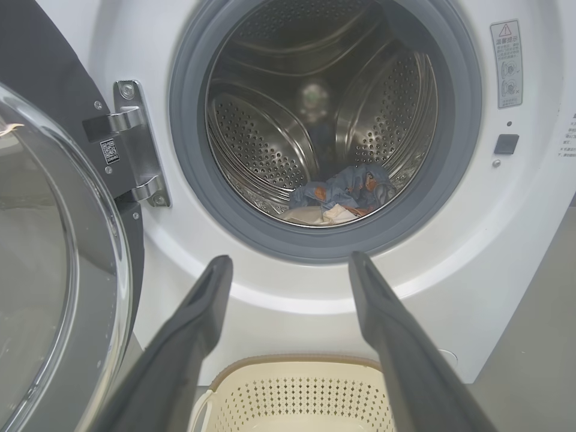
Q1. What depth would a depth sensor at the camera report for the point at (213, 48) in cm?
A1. 28.1

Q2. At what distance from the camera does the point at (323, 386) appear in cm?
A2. 48.7

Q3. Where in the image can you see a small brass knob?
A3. not in view

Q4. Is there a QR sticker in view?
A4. yes

